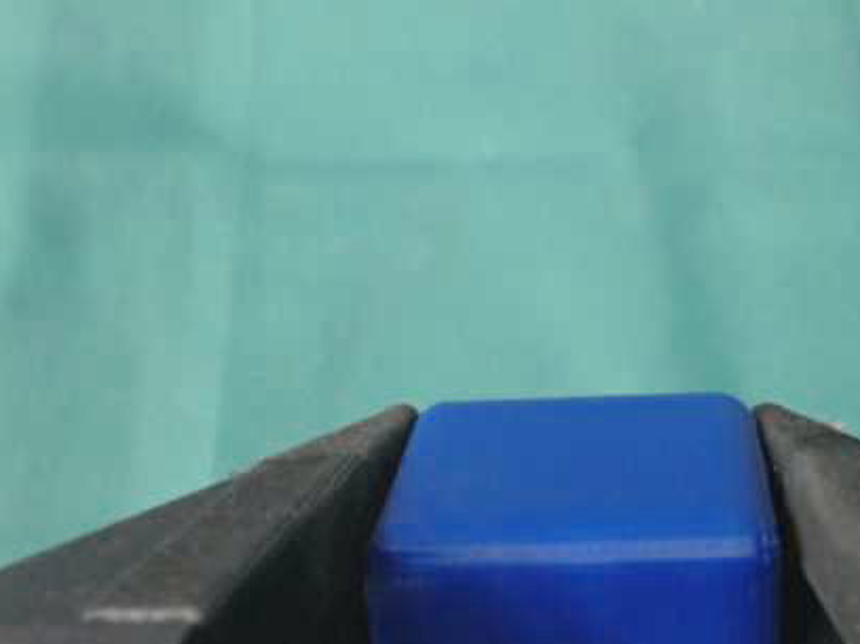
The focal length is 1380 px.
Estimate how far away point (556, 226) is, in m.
0.466
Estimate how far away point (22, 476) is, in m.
0.415
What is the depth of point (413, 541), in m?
0.121
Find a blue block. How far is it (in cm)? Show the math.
Pixel: (573, 585)
Edge pixels: (371, 626), (776, 622)
Apparent span = √((776 - 371)² + (626 - 622)²) = 405 px
Actual span ≈ 3.7 cm
Depth = focal length × actual span / apparent span = 1380 × 3.7 / 405 = 12.6 cm
